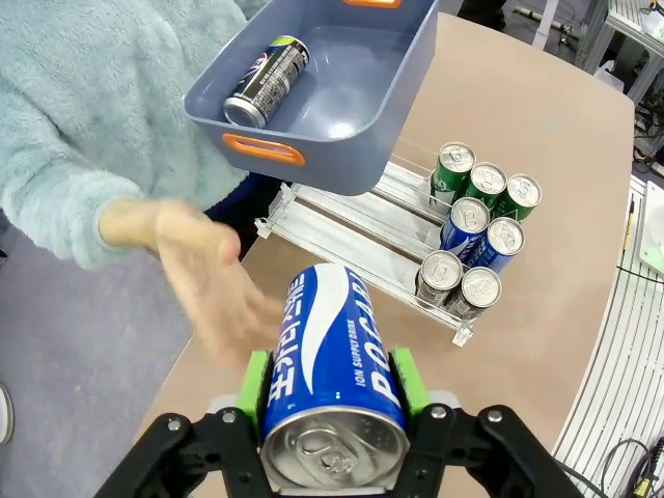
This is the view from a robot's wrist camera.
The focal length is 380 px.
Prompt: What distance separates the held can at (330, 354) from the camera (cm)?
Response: 12.5 cm from the camera.

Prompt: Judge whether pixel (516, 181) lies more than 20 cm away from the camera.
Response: Yes.

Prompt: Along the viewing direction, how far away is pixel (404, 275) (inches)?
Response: Pixel (404, 275) sits about 22.7 in away.

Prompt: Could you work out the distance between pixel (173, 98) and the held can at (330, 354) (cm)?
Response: Just about 48.0 cm.

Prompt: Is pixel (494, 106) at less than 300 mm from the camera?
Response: No.

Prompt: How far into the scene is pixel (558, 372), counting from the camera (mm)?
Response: Depth: 496 mm.

